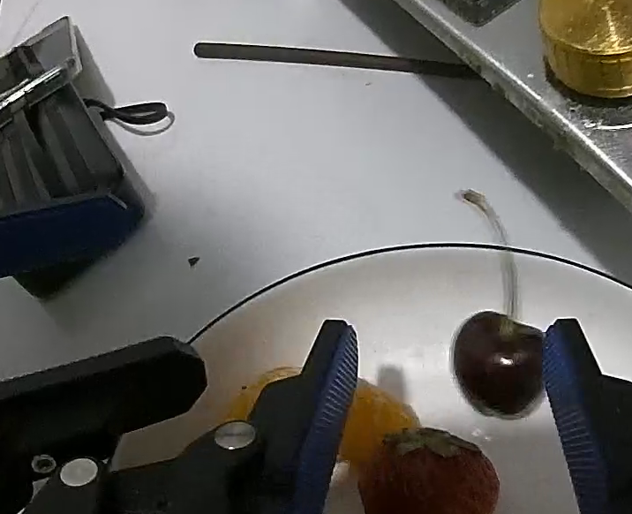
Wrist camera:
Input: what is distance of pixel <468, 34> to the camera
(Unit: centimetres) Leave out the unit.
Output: 16.7
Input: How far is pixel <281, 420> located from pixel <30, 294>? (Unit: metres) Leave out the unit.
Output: 0.185
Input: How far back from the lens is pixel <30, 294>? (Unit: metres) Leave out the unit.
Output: 0.225
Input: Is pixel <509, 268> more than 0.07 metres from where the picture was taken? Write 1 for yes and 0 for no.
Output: 1
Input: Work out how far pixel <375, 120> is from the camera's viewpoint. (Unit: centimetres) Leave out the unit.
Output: 24.2
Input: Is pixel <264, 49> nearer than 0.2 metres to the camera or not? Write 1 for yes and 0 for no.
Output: 0
